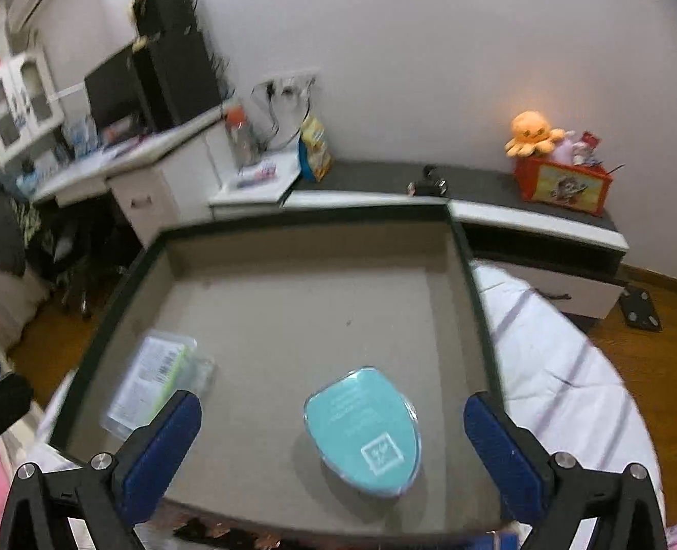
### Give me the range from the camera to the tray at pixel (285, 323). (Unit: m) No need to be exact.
0.25 meters

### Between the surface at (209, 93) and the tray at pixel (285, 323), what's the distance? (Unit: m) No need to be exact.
1.18 meters

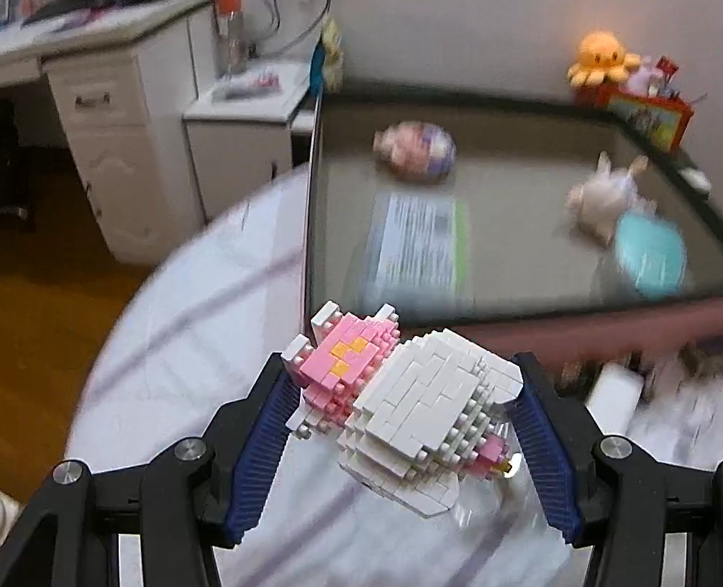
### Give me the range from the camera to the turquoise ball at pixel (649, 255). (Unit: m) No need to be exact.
0.23 meters

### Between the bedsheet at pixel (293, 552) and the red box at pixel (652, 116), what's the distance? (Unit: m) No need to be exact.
1.32 meters

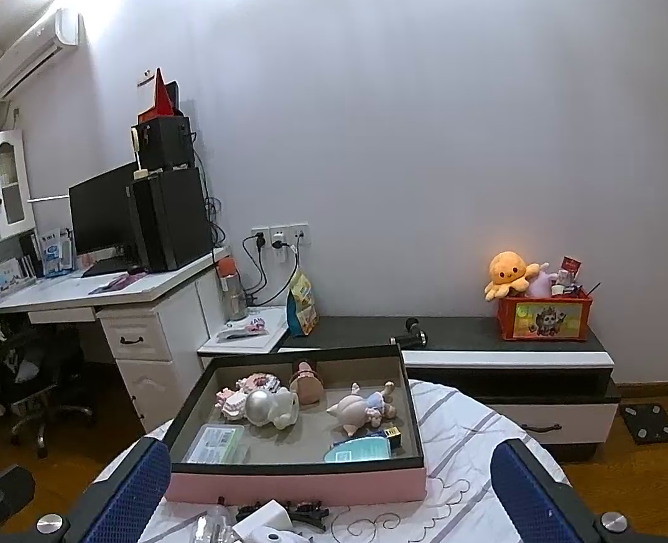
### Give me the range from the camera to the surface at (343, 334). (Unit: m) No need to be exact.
1.41 meters

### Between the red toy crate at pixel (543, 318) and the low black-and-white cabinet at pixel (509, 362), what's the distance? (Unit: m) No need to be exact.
0.23 meters

